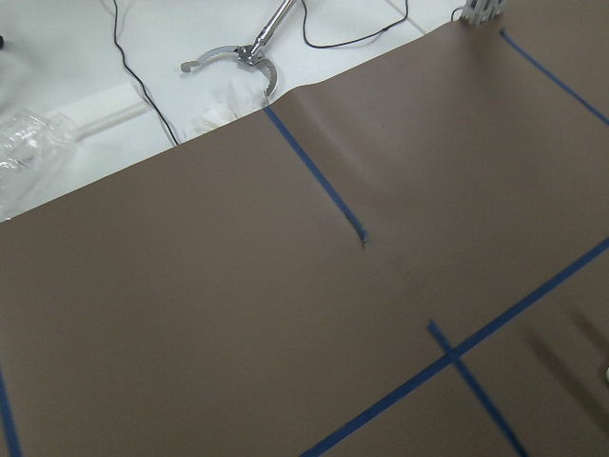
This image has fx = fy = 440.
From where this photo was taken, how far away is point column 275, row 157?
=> That's 580 mm.
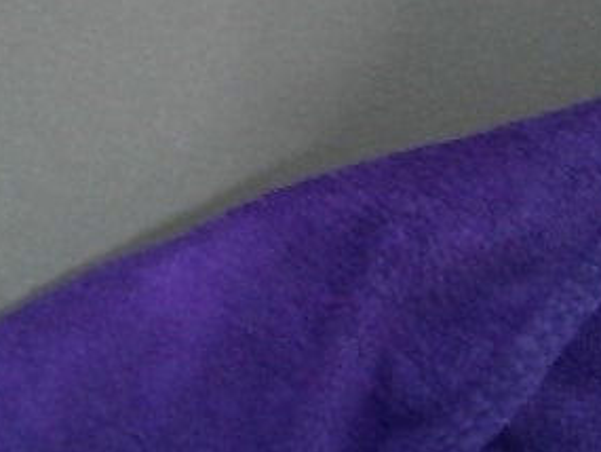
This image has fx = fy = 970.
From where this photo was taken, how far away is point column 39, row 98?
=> That's 163 mm.
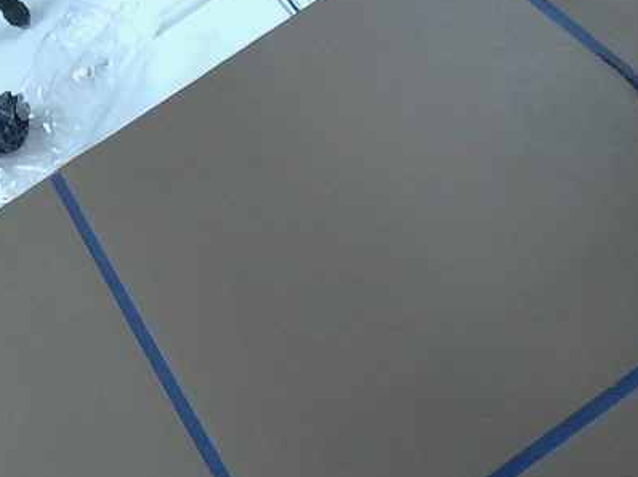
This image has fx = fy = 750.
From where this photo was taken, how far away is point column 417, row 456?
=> That's 466 mm.
